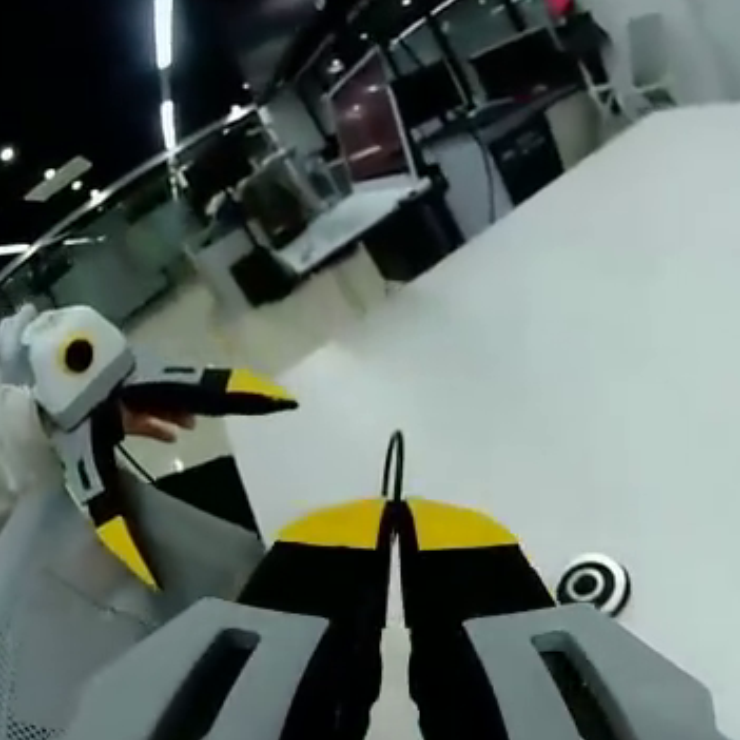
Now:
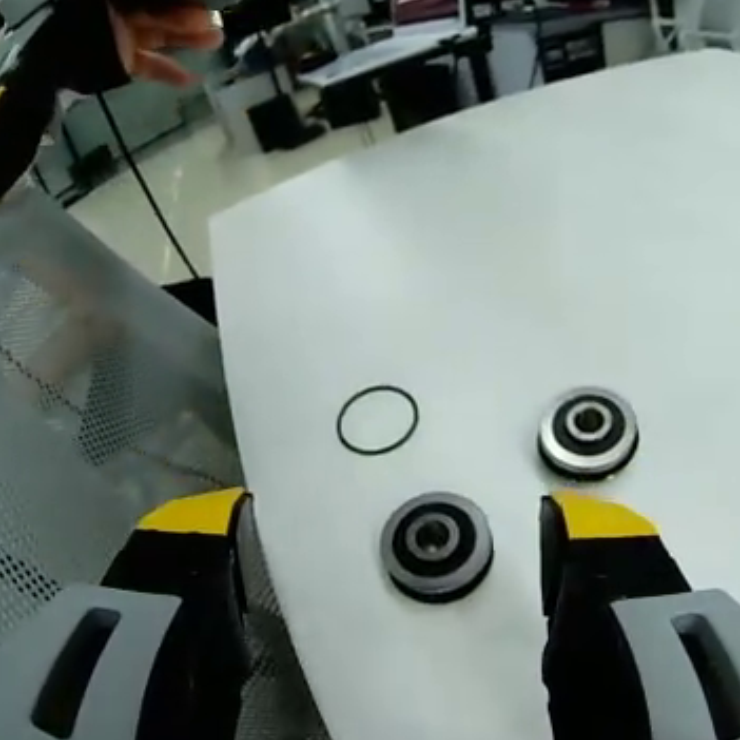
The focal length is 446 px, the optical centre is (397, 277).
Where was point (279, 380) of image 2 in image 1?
hidden
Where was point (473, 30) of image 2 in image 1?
[426, 181]
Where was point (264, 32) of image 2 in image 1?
[230, 188]
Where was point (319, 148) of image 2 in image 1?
[308, 304]
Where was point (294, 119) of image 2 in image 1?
[276, 269]
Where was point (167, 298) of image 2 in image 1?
[209, 518]
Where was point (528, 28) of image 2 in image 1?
[477, 136]
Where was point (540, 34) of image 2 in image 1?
[490, 140]
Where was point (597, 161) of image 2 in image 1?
[567, 301]
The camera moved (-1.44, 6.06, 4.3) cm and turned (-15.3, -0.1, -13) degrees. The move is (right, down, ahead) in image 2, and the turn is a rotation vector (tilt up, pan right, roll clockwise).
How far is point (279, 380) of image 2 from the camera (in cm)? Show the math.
In image 1: hidden, so can't triangulate
Depth ≈ 26.2 cm
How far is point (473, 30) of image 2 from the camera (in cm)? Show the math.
In image 1: (426, 181)
Lens distortion: too large to triangulate
Depth ≈ 61.4 cm
